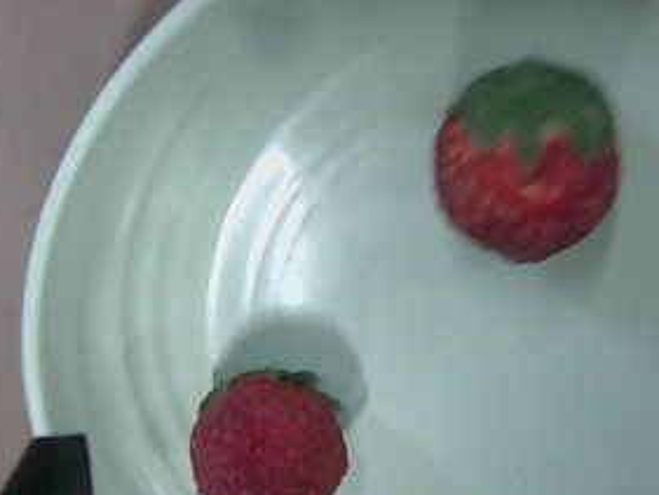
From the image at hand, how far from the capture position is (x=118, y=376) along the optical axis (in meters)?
0.217

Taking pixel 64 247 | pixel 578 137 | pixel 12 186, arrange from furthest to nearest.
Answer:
1. pixel 12 186
2. pixel 64 247
3. pixel 578 137

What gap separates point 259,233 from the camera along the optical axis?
208 mm

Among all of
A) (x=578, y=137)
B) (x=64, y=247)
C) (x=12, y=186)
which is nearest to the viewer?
(x=578, y=137)

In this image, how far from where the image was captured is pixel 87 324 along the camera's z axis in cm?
20.8

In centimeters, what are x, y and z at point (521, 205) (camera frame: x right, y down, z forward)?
(3.0, -0.7, 17.4)

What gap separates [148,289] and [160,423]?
3.2 centimetres

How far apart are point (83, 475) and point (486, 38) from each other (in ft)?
0.320

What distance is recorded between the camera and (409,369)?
223mm

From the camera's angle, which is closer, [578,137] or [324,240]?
[578,137]

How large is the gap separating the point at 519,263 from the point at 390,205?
2.8 cm

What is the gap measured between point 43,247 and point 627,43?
107 mm

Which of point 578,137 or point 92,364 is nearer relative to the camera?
point 578,137

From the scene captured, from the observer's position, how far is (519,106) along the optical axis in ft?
0.568

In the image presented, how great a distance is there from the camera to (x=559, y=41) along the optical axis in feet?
0.609

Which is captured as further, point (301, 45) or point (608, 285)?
point (608, 285)

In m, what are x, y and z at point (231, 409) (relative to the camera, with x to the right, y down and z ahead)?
(-0.018, 0.030, 0.208)

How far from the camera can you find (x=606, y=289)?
0.211m

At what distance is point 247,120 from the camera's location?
7.61 inches

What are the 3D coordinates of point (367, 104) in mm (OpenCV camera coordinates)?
(7, -25, 194)

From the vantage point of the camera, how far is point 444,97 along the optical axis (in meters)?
0.192

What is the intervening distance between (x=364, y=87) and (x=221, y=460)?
7.4cm
